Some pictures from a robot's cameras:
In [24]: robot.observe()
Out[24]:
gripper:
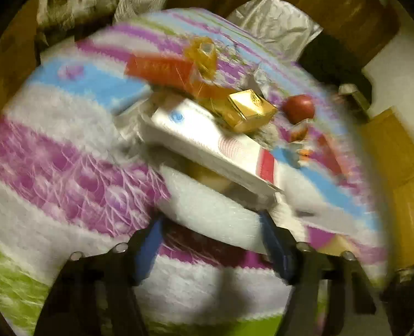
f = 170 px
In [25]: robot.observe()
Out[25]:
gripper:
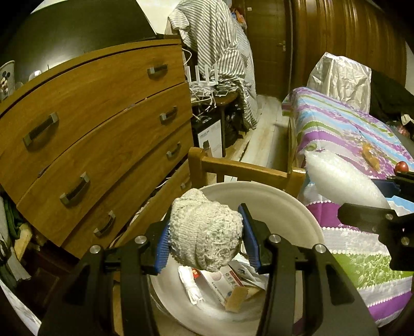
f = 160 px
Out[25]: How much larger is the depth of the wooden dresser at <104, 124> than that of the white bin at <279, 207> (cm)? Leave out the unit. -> 11.4
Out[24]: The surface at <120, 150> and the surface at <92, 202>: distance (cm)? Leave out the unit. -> 4.6
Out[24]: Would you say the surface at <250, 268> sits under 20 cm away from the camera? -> yes
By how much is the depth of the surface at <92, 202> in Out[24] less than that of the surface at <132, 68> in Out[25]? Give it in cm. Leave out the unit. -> 29.4
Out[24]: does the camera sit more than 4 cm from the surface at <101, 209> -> yes
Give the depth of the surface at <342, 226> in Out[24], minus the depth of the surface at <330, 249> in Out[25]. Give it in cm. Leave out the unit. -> 4.6
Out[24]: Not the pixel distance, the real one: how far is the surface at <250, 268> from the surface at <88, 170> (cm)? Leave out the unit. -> 14.3
